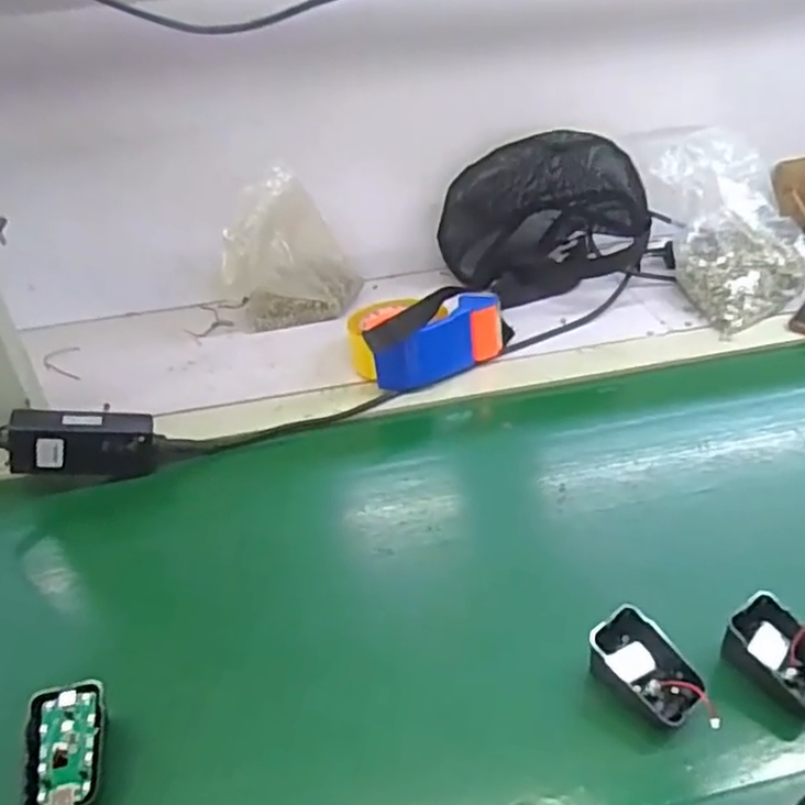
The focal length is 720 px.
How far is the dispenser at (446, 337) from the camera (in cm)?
75.6
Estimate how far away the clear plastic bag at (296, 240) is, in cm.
82.2
